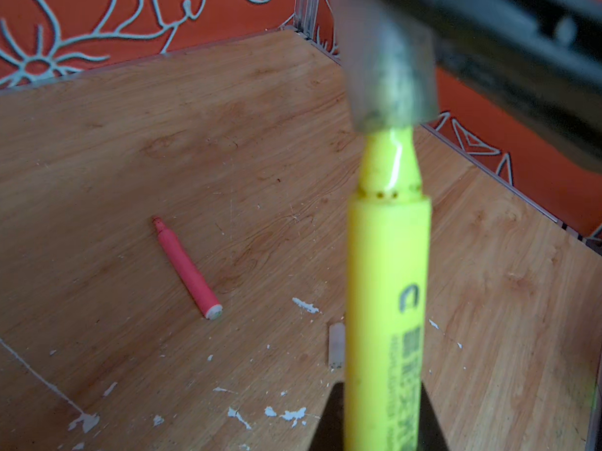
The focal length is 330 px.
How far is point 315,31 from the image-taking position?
0.723 m

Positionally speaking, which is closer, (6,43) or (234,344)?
(234,344)

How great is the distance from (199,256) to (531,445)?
14.29 inches

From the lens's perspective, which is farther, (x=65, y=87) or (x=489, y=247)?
(x=65, y=87)

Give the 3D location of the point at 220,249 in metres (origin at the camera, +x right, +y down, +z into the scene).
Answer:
(-0.078, 0.022, 0.368)

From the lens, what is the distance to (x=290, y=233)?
389 mm

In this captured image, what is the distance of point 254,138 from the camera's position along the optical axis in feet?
1.548

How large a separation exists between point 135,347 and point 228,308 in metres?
0.074

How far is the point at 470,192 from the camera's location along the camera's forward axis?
46.9 cm

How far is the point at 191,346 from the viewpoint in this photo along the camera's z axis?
31.2 centimetres

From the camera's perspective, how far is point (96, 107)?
1.523 ft

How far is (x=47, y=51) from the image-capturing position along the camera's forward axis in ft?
1.598

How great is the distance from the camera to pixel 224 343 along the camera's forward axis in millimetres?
315

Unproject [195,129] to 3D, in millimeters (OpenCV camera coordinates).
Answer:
(-131, -119, 466)

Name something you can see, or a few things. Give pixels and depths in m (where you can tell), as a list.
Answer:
- yellow pen (388, 295): 0.052 m
- pale loose cap (337, 345)

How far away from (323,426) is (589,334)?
0.449m

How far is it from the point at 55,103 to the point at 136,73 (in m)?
0.103

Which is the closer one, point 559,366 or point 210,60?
point 559,366
